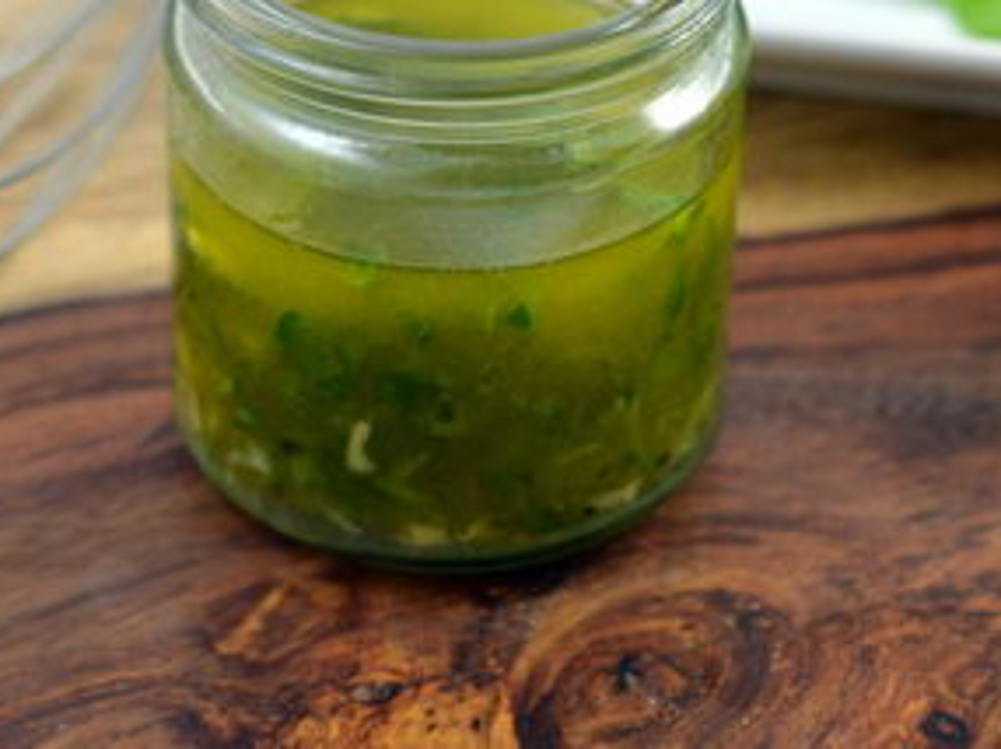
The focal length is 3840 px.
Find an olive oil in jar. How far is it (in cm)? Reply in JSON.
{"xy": [460, 327], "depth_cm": 40.0}
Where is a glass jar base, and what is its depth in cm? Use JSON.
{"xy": [453, 558], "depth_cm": 41.9}
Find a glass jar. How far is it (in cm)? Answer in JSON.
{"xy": [456, 166], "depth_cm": 39.7}
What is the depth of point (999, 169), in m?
0.497
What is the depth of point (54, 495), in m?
0.436
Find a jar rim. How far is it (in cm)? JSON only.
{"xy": [460, 57], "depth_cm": 38.6}
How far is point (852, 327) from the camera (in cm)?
46.7
